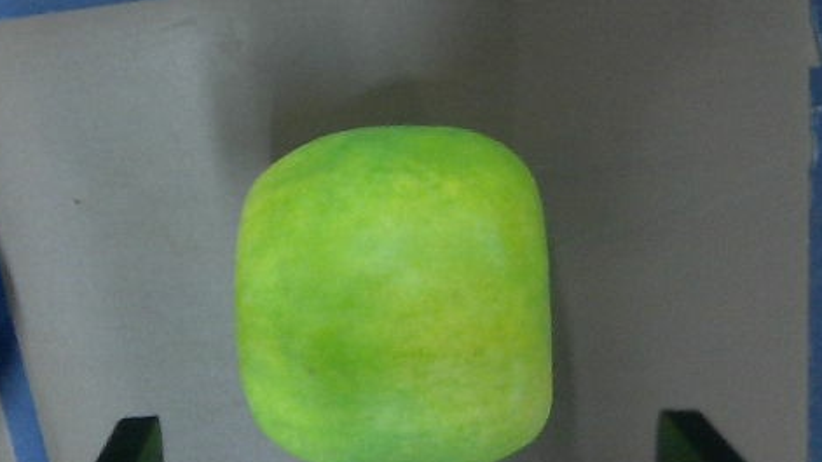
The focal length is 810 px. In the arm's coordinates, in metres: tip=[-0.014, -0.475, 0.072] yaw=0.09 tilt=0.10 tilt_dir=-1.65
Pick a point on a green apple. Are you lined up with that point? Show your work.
Green apple: at (393, 300)
Going straight down, the gripper lands at: (404, 430)
Error right in the image ≈ -0.003 m
Error up in the image ≈ 0.026 m
Image right, in the arm's axes = (cos(yaw), sin(yaw)) = (cos(0.09), sin(0.09)) = (0.996, 0.090)
Image up, in the arm's axes = (-sin(yaw), cos(yaw)) = (-0.090, 0.996)
Move = error right · image right + error up · image up = -0.003 · (0.996, 0.090) + 0.026 · (-0.090, 0.996) = (-0.005, 0.026) m
Goal = tip + move = (-0.014, -0.475) + (-0.005, 0.026) = (-0.019, -0.449) m
Length of the move = √((-0.005)² + 0.026²) = 0.026 m
Lined up (within 0.02 m)? 0.026 ≥ 0.02, so no
